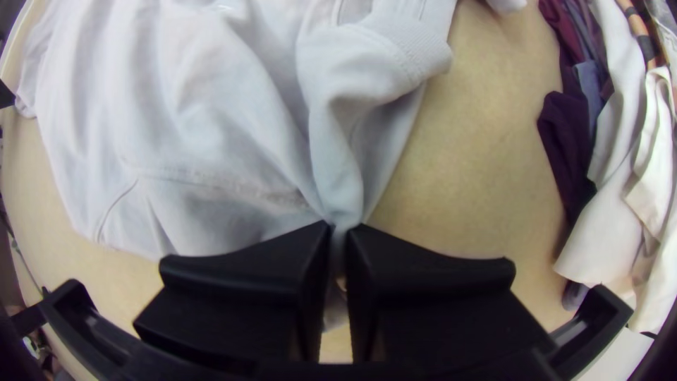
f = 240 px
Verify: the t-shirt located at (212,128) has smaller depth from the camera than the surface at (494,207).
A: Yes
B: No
A: Yes
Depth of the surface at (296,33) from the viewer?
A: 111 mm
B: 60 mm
A: 111 mm
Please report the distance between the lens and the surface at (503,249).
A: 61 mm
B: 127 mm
B: 127 mm
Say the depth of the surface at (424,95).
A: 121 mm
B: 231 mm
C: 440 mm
A: 121 mm
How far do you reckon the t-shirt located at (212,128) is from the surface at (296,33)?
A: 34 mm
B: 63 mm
B: 63 mm
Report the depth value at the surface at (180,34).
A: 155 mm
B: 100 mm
B: 100 mm
